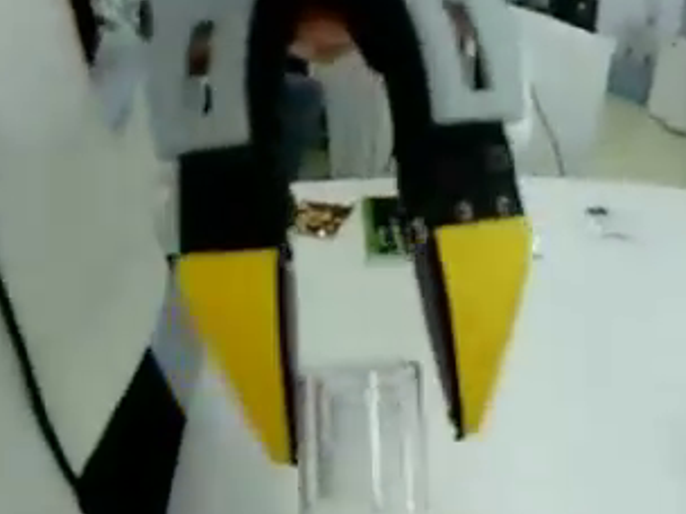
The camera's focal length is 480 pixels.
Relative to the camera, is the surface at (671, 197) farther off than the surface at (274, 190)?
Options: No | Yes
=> Yes
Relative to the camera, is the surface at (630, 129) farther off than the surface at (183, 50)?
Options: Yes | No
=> Yes
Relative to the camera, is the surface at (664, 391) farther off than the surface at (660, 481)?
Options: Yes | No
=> Yes
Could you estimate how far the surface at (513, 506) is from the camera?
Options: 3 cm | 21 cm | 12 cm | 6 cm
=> 21 cm
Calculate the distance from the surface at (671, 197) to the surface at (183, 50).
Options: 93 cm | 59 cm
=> 59 cm
